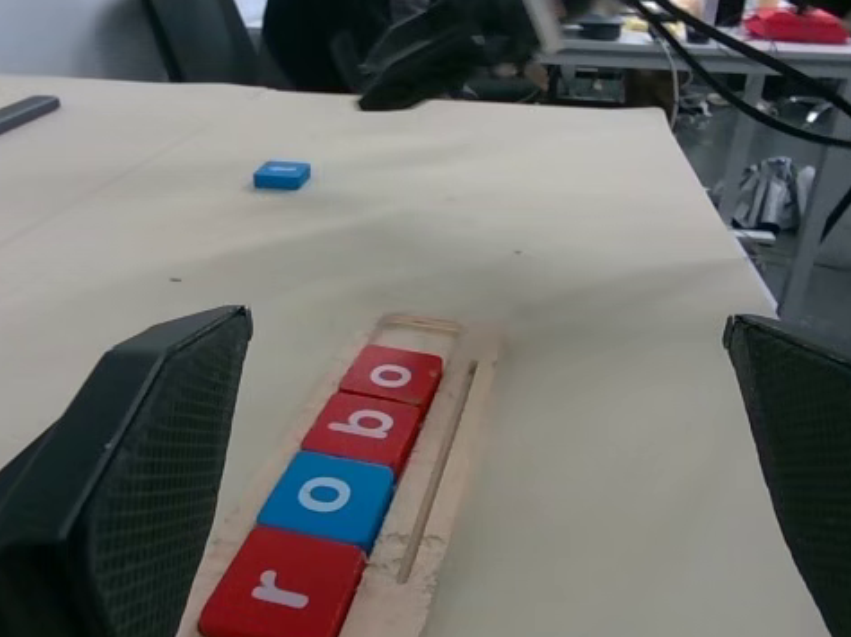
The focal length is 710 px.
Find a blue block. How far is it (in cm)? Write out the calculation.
Pixel: (325, 497)
Edge pixels: (277, 484), (385, 511)
Apparent size = √((385 - 277)² + (511 - 484)²) = 111 px
Physical size ≈ 3.6 cm
Depth = focal length × physical size / apparent size = 710 × 3.6 / 111 = 23.0 cm
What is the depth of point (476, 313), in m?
0.360
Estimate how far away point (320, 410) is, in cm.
28.2
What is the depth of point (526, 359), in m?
0.325
